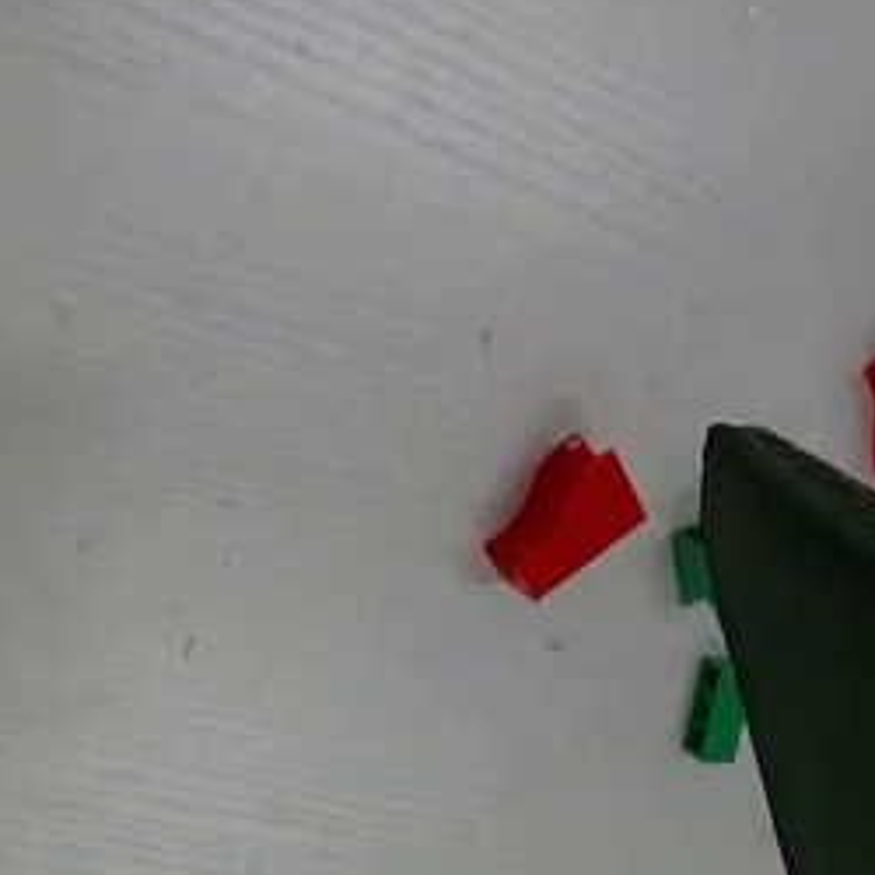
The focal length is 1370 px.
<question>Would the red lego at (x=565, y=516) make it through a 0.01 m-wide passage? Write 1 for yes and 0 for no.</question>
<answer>0</answer>
